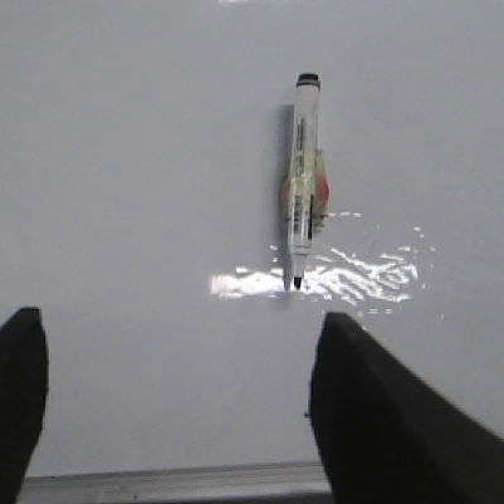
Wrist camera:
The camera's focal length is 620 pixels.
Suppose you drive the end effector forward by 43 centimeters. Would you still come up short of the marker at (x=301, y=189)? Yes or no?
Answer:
no
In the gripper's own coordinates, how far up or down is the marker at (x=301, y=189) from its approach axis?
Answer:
6.8 centimeters down
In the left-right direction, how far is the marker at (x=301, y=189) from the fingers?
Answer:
7.6 centimeters right
